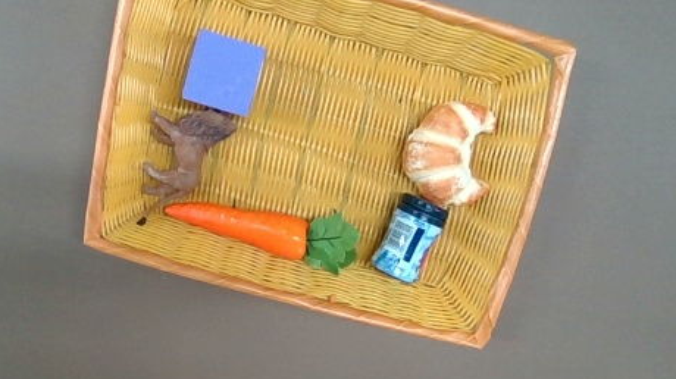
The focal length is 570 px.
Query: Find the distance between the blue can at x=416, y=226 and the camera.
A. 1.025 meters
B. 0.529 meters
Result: B
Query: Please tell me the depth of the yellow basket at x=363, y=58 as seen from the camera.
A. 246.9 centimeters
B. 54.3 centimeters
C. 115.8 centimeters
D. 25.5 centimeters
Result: B
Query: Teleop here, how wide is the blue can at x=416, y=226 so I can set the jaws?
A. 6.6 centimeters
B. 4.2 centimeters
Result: B
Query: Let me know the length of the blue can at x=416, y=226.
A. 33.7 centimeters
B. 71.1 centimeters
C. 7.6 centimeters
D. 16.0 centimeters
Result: C
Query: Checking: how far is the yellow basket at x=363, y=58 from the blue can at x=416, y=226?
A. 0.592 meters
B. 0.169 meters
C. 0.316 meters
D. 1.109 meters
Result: B
